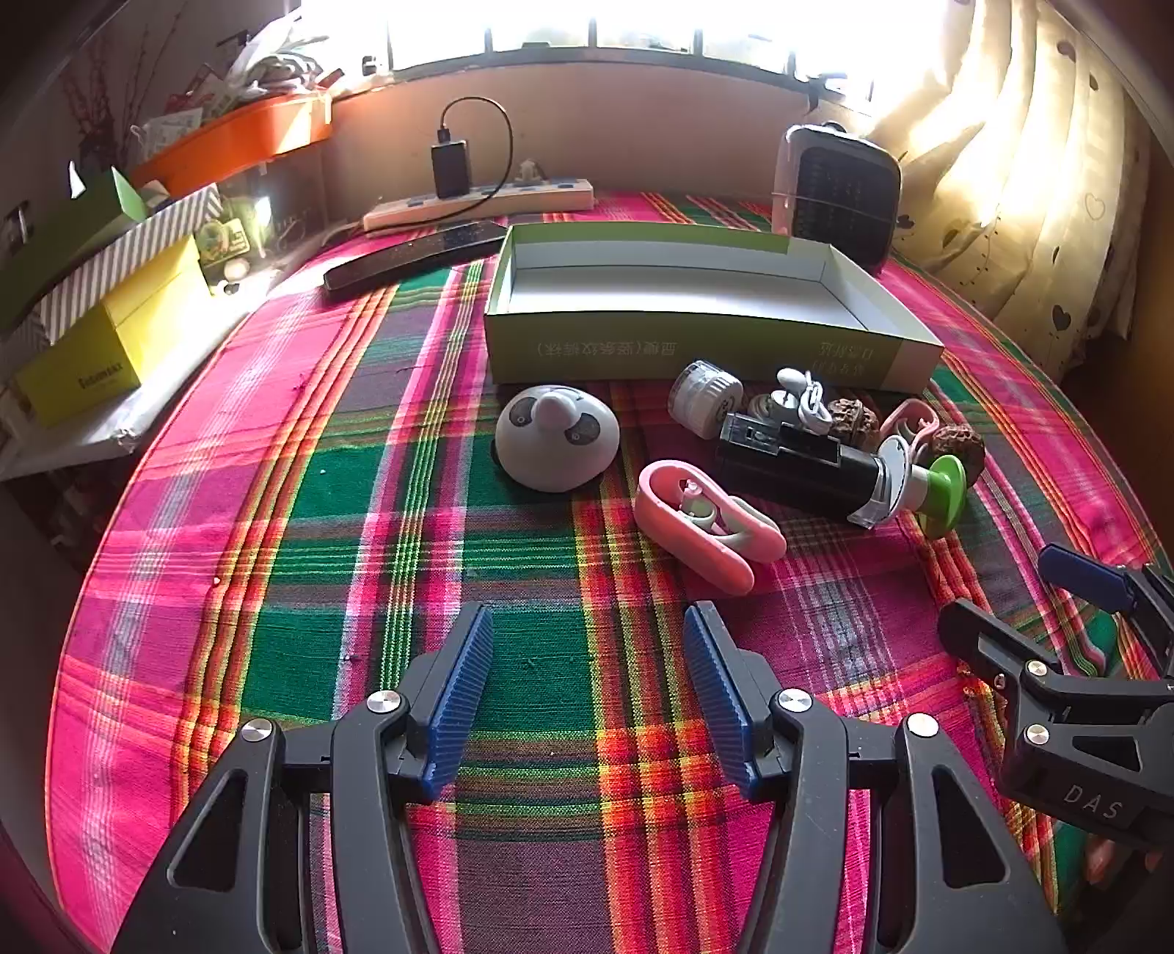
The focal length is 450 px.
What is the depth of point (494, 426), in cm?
18.0
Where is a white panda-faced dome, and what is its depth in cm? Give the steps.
Position in the image: (556, 437)
Opposite edges: (494, 434), (619, 445)
Apparent size = sqrt((619 - 494)^2 + (445 - 434)^2) = 125 px
Real size: about 4.5 cm
Depth = focal length * real size / apparent size = 450 * 4.5 / 125 = 16.2 cm
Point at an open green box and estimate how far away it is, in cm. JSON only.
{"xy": [698, 345], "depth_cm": 18.2}
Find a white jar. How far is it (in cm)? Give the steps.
Position in the image: (705, 396)
Opposite edges: (683, 426), (723, 370)
Apparent size = sqrt((723 - 683)^2 + (426 - 370)^2) = 69 px
Real size: about 2.6 cm
Depth = focal length * real size / apparent size = 450 * 2.6 / 69 = 17.0 cm
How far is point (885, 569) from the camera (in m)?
0.14
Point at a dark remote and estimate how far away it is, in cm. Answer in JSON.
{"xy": [415, 253], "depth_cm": 30.2}
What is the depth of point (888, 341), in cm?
17.7
